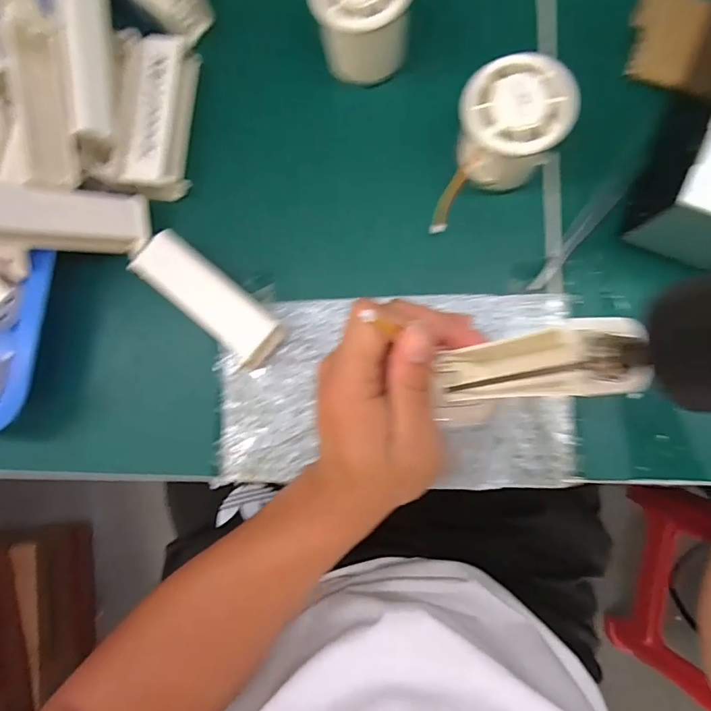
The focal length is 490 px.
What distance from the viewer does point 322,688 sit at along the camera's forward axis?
294 mm

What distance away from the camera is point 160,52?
32.7 centimetres

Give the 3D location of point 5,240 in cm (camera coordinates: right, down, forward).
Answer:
(-20.6, -6.8, 28.7)

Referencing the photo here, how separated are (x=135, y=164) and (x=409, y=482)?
268 mm

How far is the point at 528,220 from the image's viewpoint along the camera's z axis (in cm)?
32.6

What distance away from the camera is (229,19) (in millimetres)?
347

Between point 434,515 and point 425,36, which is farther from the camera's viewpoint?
point 434,515

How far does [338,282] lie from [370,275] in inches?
0.92

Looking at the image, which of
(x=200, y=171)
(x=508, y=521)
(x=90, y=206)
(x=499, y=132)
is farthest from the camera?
(x=508, y=521)

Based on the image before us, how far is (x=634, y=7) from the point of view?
32.5cm

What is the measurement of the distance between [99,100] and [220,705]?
37.6cm

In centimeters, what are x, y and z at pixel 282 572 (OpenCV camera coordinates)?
(-4.4, 13.1, 29.3)

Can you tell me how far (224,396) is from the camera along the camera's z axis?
0.328 metres

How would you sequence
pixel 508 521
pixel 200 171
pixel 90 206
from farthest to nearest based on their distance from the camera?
pixel 508 521 > pixel 200 171 > pixel 90 206

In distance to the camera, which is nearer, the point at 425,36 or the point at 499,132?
the point at 499,132

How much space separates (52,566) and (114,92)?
3.100 ft

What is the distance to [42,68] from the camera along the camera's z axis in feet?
0.958

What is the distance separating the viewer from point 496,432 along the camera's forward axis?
308 millimetres

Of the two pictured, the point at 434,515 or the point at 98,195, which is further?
the point at 434,515

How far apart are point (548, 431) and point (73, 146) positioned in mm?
344

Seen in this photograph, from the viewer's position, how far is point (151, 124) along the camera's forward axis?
1.047 ft

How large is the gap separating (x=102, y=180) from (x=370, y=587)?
1.132 ft

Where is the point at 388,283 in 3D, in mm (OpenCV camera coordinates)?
(23, -51, 347)
